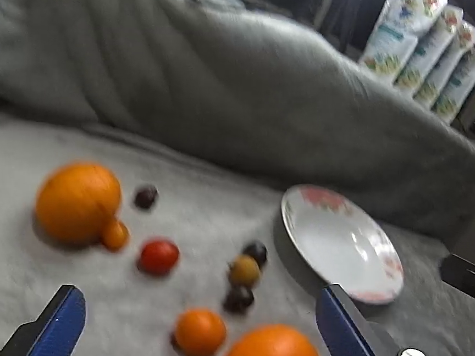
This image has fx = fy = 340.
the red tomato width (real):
30 mm
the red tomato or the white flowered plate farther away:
the white flowered plate
